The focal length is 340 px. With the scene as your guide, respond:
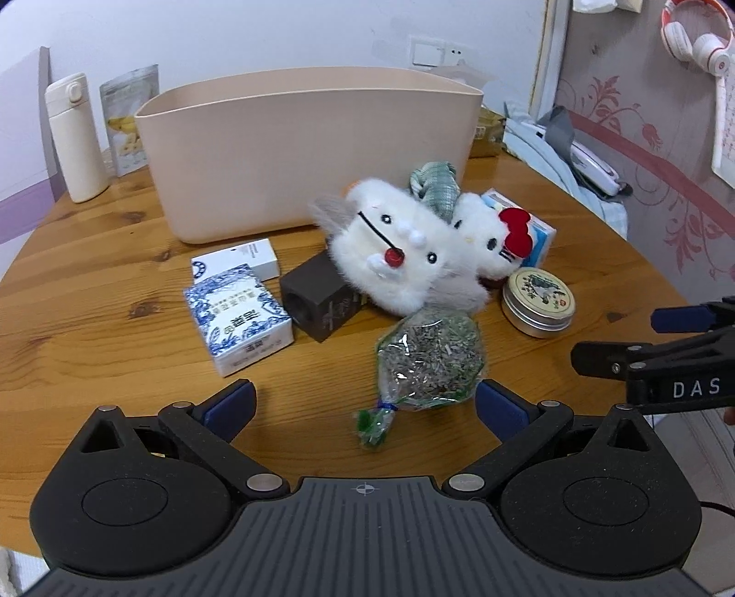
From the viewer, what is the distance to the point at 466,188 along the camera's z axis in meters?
0.368

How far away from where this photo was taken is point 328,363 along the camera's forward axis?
189 millimetres

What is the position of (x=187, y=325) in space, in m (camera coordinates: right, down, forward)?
(-0.116, 0.016, 0.202)

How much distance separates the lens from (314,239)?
273mm

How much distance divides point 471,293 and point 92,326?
264mm

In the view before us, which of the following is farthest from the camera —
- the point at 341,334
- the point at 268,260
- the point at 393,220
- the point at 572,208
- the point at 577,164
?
the point at 577,164

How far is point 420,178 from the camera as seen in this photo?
9.60 inches

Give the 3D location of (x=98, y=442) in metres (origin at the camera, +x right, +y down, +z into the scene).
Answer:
(-0.075, 0.040, 0.068)

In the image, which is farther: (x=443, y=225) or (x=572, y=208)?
(x=572, y=208)

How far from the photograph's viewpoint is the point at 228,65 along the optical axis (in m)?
0.524

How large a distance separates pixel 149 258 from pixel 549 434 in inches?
11.85

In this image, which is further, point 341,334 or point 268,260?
point 268,260

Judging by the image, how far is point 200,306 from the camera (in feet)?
0.605

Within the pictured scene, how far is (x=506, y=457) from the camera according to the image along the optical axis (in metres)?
0.068

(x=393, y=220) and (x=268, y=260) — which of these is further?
(x=268, y=260)

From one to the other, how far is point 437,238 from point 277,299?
0.111 m

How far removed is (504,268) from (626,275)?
18.1cm

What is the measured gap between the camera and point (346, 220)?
185mm

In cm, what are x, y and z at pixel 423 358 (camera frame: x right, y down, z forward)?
(2.8, 2.8, 16.4)

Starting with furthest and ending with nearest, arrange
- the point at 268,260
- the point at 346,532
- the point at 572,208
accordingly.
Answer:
1. the point at 572,208
2. the point at 268,260
3. the point at 346,532

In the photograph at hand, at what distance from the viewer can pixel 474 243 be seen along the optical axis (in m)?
0.217

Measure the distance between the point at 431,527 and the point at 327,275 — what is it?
15.7 centimetres

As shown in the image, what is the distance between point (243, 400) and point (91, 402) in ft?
0.404
